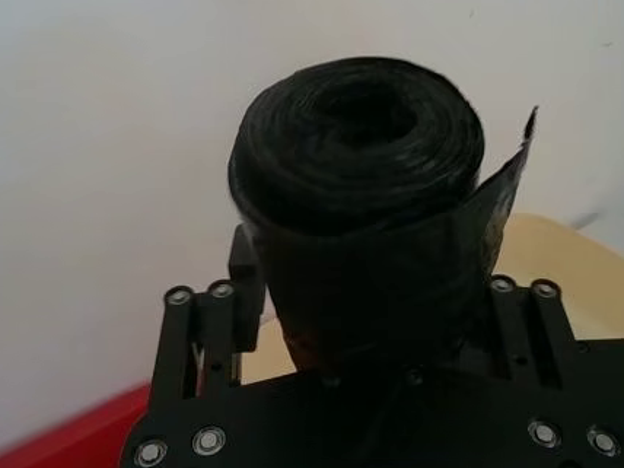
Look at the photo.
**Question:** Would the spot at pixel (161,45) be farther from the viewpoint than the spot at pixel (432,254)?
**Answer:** Yes

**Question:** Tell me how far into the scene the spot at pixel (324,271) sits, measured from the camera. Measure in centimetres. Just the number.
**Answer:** 10.5

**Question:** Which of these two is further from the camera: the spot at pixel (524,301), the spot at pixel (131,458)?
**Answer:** spot at pixel (524,301)

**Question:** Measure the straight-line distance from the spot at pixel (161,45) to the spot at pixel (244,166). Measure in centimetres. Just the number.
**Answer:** 20.1

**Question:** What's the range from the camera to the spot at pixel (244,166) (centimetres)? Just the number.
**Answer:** 10.8

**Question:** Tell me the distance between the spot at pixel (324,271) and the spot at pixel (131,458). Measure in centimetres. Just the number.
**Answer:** 4.9

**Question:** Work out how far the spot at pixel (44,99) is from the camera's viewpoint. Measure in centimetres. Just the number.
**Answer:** 26.0

